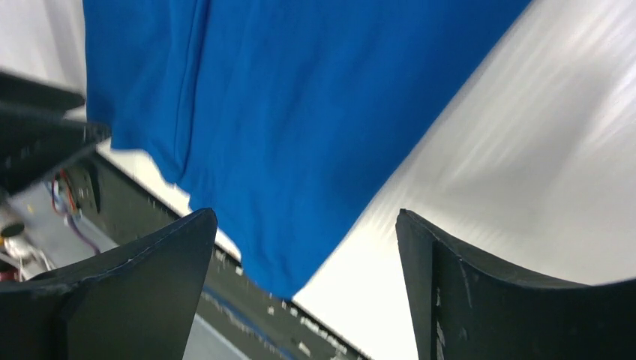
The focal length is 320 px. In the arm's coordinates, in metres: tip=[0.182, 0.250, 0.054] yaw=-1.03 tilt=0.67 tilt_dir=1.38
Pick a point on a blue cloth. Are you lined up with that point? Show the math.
Blue cloth: pixel (279, 97)
Where the gripper would land, going straight down: (336, 187)
Error right in the image ≈ -0.034 m
Error up in the image ≈ 0.046 m
Image right, in the arm's axes = (cos(yaw), sin(yaw)) = (cos(-1.03), sin(-1.03)) = (0.515, -0.857)
Image up, in the arm's axes = (-sin(yaw), cos(yaw)) = (0.857, 0.515)
Move = error right × image right + error up × image up = -0.034 × (0.515, -0.857) + 0.046 × (0.857, 0.515) = (0.022, 0.053) m
Target = tip + move = (0.182, 0.250) + (0.022, 0.053) = (0.204, 0.303) m
Distance to move = √(0.022² + 0.053²) = 0.057 m
Lined up (within 0.02 m)? 0.057 ≥ 0.02, so no
